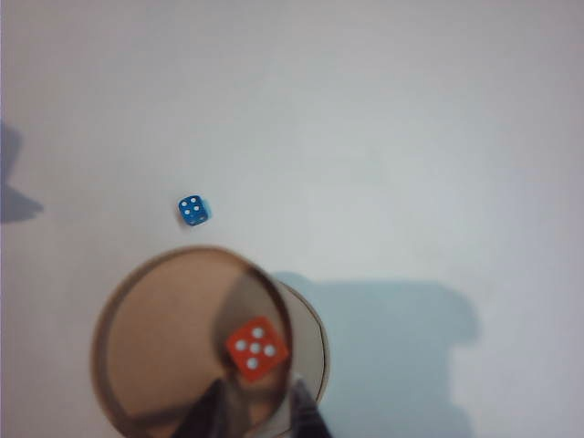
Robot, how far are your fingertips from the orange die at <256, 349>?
0.3 inches.

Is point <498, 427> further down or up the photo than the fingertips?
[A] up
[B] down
B

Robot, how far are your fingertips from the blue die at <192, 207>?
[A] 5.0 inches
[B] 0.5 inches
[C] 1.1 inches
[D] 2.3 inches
A

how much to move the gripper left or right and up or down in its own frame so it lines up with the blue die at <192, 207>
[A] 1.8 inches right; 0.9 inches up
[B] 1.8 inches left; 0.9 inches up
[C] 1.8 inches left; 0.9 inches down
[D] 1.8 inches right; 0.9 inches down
C

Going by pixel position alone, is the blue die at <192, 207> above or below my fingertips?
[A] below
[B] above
B

